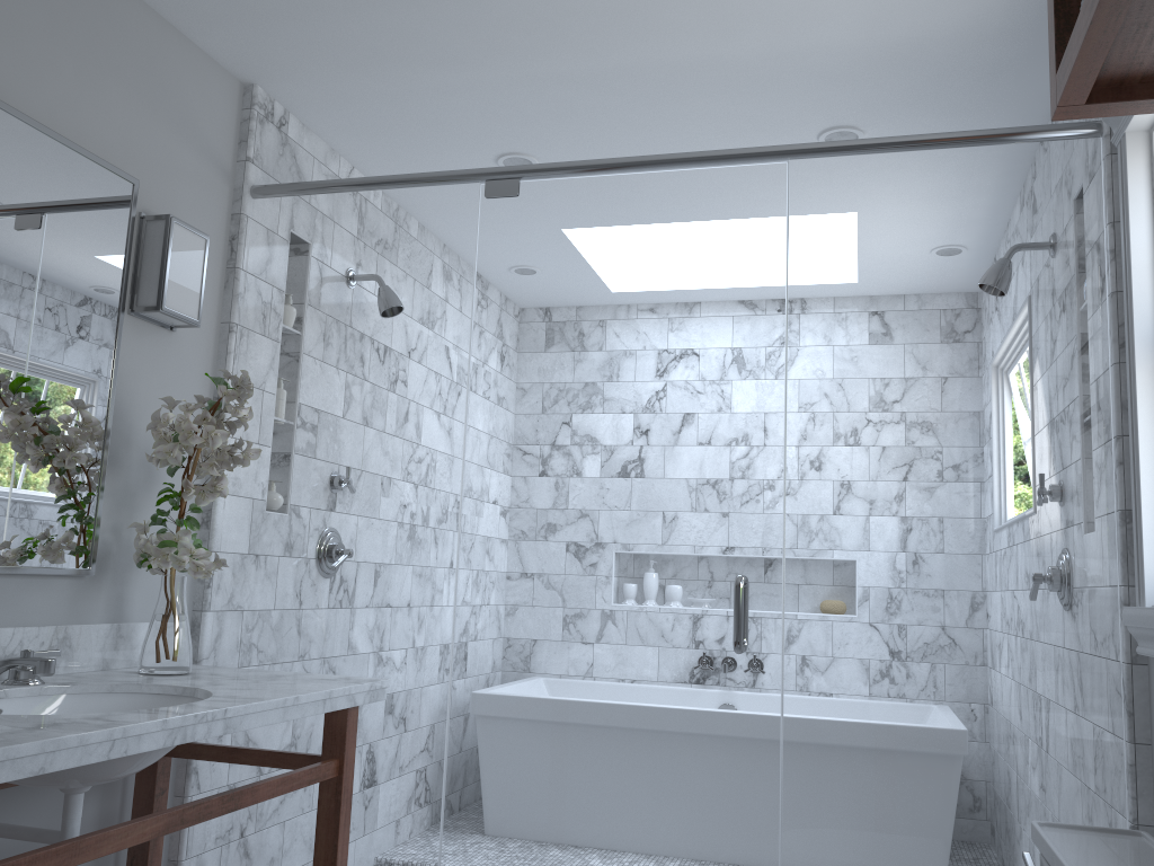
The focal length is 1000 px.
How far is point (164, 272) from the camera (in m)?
2.534
